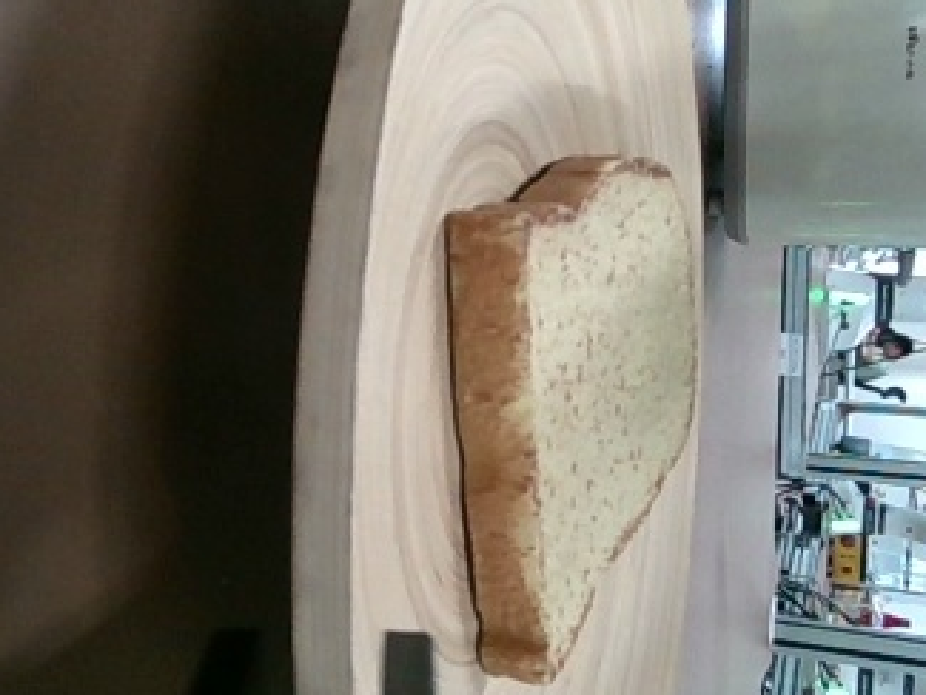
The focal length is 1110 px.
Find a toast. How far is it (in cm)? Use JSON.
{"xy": [579, 394], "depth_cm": 28.4}
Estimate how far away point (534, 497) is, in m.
0.257
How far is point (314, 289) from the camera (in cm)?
13.5
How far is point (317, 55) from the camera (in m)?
0.217
